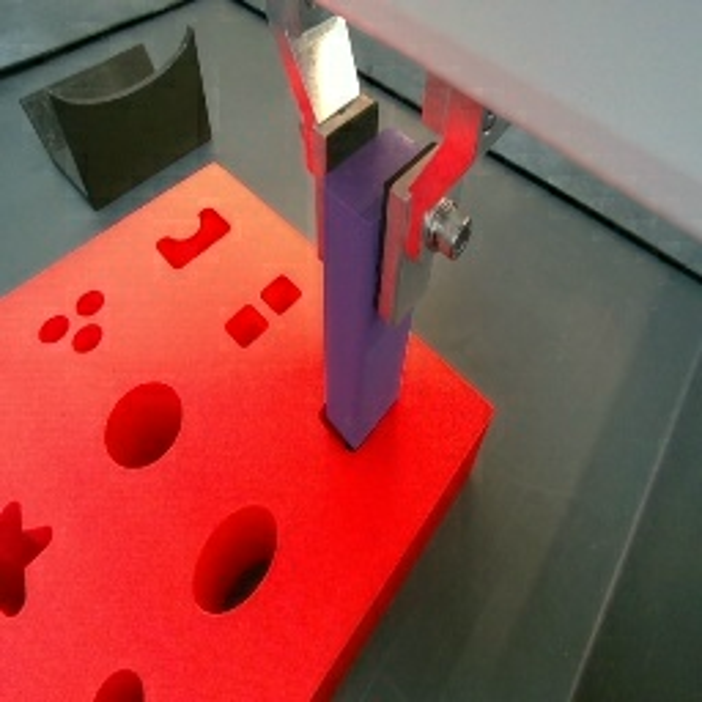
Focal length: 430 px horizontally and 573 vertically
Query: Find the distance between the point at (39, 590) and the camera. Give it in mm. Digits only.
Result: 165
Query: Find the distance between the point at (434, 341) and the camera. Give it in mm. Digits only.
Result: 295
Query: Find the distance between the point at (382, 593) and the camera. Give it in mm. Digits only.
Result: 176
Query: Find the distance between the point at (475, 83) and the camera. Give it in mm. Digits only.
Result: 76
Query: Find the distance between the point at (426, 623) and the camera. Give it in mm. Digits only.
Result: 209
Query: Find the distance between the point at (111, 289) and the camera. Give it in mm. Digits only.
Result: 243
